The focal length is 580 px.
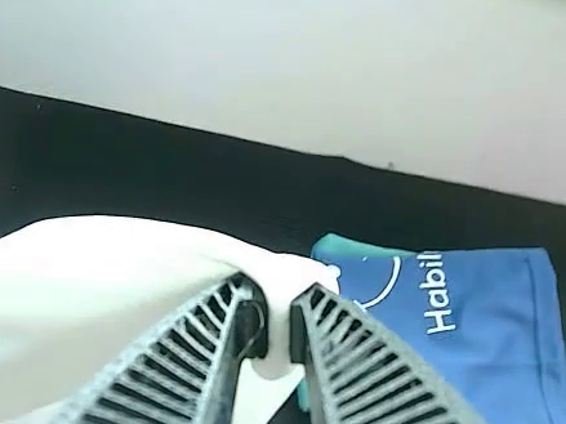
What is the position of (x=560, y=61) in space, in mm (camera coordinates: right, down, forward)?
(225, -122, 469)

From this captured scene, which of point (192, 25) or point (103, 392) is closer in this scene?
point (103, 392)

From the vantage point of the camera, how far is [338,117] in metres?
0.536

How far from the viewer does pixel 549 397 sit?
0.403 metres

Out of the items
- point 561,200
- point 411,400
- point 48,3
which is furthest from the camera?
point 561,200

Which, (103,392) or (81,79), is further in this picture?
(81,79)

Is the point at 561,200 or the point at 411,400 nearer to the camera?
the point at 411,400

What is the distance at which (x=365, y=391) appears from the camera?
0.094 m

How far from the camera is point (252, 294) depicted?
125 millimetres

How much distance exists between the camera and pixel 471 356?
40.1 cm

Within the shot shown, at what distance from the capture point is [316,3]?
1.486ft

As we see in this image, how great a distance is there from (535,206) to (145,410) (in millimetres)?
553

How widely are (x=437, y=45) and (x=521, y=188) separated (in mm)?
192

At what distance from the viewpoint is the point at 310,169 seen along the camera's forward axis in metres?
0.550

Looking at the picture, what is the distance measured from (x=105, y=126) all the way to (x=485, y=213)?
36.4cm

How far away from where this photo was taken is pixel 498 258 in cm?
43.6

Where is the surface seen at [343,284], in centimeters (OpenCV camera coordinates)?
(4.4, 5.2, 42.2)

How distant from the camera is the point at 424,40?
46.8 cm

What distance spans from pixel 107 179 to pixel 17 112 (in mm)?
111

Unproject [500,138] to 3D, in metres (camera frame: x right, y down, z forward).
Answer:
(0.201, -0.068, 0.536)

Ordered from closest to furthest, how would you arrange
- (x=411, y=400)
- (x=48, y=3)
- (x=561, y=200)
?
(x=411, y=400) < (x=48, y=3) < (x=561, y=200)

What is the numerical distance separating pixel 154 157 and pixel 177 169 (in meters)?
0.024

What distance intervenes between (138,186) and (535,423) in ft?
1.149
